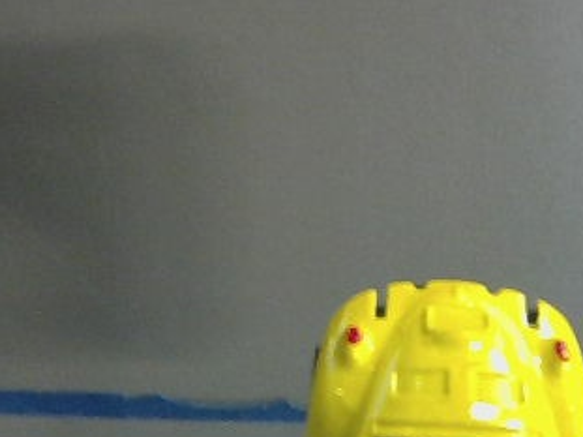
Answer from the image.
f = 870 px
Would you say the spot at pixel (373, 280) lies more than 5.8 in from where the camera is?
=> yes
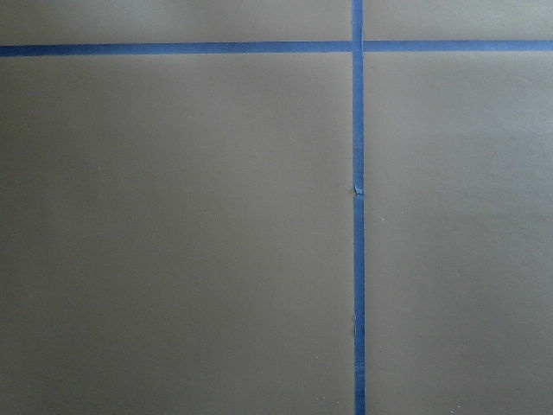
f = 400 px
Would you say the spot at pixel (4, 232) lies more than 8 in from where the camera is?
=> yes
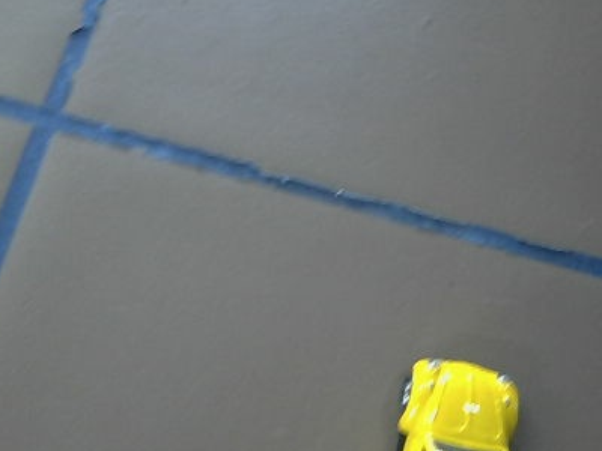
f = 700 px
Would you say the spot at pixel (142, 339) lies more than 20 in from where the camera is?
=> no
